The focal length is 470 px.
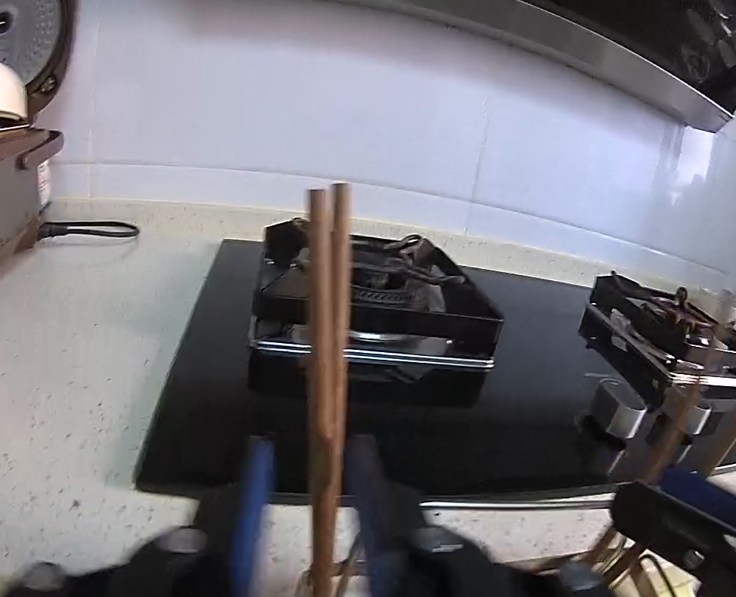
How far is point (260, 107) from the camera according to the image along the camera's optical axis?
63.3cm

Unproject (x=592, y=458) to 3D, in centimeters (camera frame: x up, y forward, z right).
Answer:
(-11.5, 30.8, 17.2)

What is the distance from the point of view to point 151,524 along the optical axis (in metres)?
0.192

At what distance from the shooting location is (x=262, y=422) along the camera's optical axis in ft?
0.925

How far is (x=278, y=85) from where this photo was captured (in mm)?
624

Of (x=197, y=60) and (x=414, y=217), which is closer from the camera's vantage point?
(x=197, y=60)

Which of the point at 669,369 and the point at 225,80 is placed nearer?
the point at 669,369

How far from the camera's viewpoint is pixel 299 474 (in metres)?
0.248

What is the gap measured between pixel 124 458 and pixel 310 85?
0.575 m

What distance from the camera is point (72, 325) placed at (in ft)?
1.150

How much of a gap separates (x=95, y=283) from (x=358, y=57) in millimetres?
479

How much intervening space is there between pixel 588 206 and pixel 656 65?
0.982 ft

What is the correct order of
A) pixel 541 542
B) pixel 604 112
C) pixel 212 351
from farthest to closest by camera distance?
pixel 604 112, pixel 212 351, pixel 541 542

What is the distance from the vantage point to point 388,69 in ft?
2.106

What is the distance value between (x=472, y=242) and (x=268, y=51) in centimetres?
43.7

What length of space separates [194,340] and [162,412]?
0.098 metres

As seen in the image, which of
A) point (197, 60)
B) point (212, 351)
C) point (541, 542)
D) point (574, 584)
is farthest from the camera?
point (197, 60)

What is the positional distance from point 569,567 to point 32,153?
1.934 ft

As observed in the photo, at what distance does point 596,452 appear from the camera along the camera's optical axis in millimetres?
314

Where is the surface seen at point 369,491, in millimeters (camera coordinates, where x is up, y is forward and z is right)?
(-41, 94, 1)

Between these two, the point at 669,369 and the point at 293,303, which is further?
the point at 669,369

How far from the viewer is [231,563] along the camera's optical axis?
0.228ft

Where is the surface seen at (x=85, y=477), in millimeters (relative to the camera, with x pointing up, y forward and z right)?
(-97, 208, -153)
